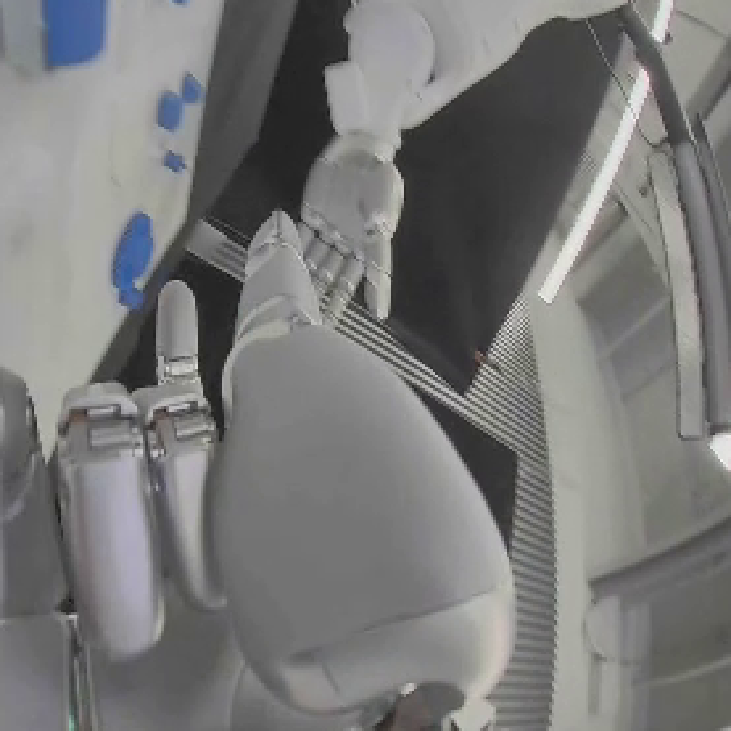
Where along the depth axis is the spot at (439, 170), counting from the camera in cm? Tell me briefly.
Looks like 94.7 cm.
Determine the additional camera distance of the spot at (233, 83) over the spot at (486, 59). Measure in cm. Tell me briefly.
By about 10.6 cm.
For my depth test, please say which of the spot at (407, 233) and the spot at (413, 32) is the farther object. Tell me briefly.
The spot at (407, 233) is deeper.
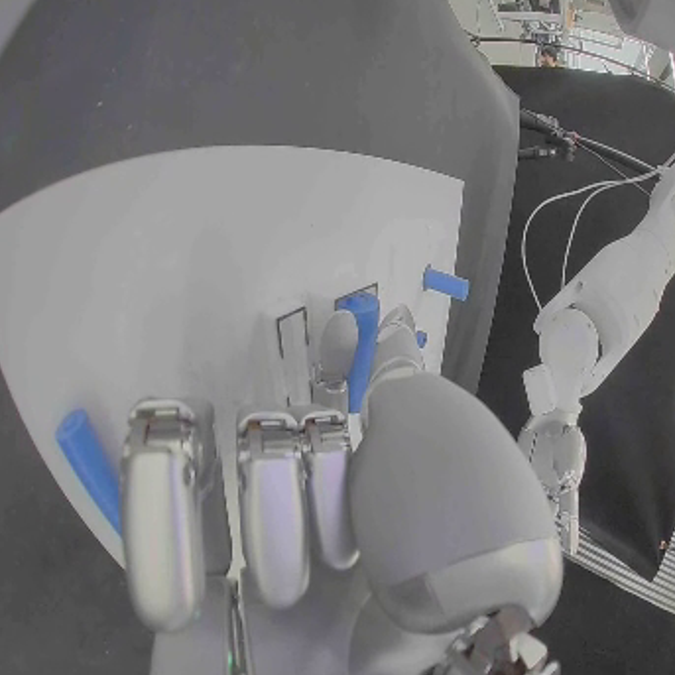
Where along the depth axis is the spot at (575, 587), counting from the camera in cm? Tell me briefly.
Looks like 52.1 cm.
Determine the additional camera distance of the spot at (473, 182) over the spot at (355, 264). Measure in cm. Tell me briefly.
By about 13.8 cm.
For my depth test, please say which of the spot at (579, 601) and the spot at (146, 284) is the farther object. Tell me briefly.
The spot at (579, 601) is deeper.
